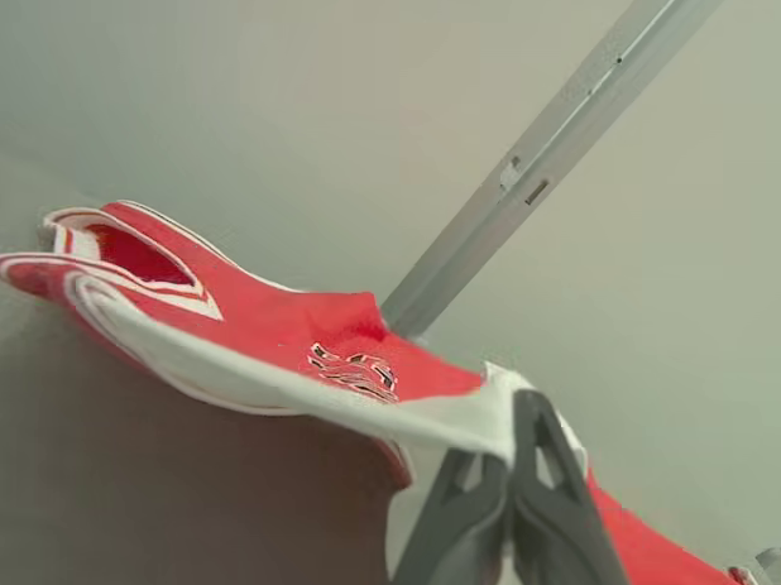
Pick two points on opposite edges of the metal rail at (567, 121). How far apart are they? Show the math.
Actual size ≈ 7.2 cm
Endpoints: (547, 103), (593, 145)
Apparent size = √((593 − 547)² + (145 − 103)²) = 62 px
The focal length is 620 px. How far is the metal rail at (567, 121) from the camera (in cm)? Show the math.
Distance from the camera = focal length × actual size / apparent size = 620 × 7.2 / 62 = 72.0 cm
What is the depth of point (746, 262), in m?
0.865
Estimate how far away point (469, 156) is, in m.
0.684
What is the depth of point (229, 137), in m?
0.611
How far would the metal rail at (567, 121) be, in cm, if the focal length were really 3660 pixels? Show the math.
Distance from the camera = focal length × actual size / apparent size = 3660 × 7.2 / 62 = 425.0 cm
